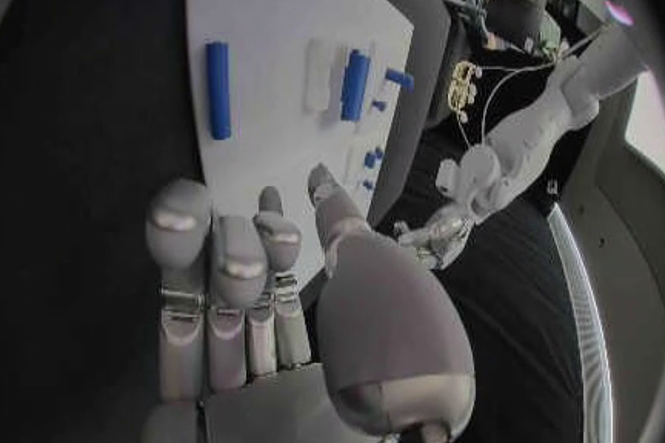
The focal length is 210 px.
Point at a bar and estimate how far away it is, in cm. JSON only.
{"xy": [217, 89], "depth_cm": 10.6}
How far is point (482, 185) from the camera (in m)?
0.28
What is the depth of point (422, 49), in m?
0.35
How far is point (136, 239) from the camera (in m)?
0.12
